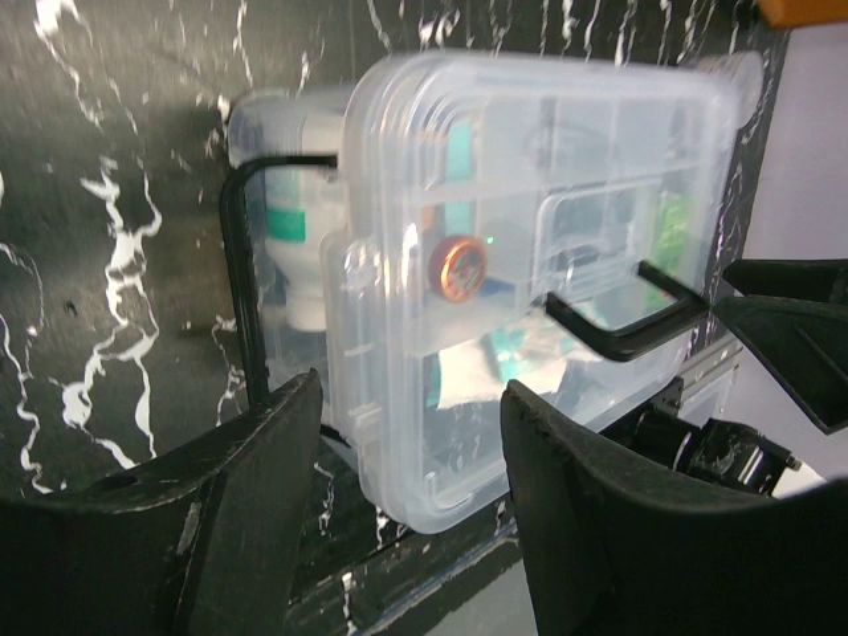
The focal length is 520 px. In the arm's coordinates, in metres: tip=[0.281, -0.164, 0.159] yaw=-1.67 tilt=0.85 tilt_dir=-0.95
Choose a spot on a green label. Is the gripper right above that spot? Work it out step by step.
Green label: at (286, 224)
Where the gripper would land: (369, 366)
Error right in the picture ≈ 0.020 m (as if seen from straight overhead; perspective puts the point's pixel left of the landing spot)
Error up in the picture ≈ 0.030 m
Picture right, in the arm's axes = (cos(yaw), sin(yaw)) = (cos(-1.67), sin(-1.67)) = (-0.099, -0.995)
Picture up, in the arm's axes = (-sin(yaw), cos(yaw)) = (0.995, -0.099)
Move = error right · picture right + error up · picture up = 0.020 · (-0.099, -0.995) + 0.030 · (0.995, -0.099) = (0.028, -0.023) m
New position = tip + move = (0.281, -0.164) + (0.028, -0.023) = (0.309, -0.187) m
Distance to move = √(0.028² + (-0.023)²) = 0.036 m
Lined up (within 0.02 m)? 0.036 ≥ 0.02, so no
